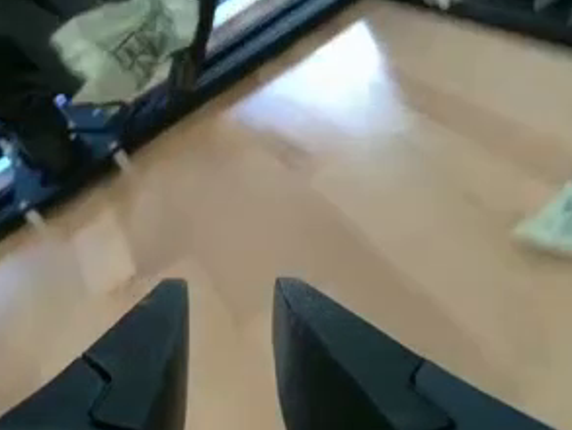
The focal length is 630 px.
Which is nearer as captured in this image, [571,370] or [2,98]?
[2,98]

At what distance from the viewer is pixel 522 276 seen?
344 mm

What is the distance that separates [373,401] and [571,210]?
322 millimetres

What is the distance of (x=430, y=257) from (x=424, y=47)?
9.38 inches

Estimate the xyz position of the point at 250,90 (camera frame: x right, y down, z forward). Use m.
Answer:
(-0.037, -0.122, 0.626)

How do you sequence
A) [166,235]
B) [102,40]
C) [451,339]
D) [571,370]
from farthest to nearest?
[166,235] → [451,339] → [571,370] → [102,40]

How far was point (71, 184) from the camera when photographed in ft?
2.015

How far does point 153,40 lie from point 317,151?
0.346 meters

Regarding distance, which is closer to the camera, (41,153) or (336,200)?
(336,200)

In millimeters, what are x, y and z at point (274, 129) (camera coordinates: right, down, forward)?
(-12, -73, 550)

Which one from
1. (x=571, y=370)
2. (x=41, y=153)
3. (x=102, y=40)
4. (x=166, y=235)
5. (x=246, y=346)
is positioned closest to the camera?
(x=102, y=40)

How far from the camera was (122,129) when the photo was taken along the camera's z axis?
0.626m

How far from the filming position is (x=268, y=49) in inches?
25.78

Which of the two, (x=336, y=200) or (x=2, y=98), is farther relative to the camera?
(x=336, y=200)

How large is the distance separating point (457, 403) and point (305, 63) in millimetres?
571

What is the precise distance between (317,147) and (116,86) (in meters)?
0.350

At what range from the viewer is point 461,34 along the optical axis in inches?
21.32

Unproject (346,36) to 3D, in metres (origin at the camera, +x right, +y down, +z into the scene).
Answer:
(0.055, -0.172, 0.626)

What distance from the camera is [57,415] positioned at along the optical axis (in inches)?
2.32

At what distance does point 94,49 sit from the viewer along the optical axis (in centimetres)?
15.2

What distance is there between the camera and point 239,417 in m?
0.342

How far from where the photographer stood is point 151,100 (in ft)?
2.134
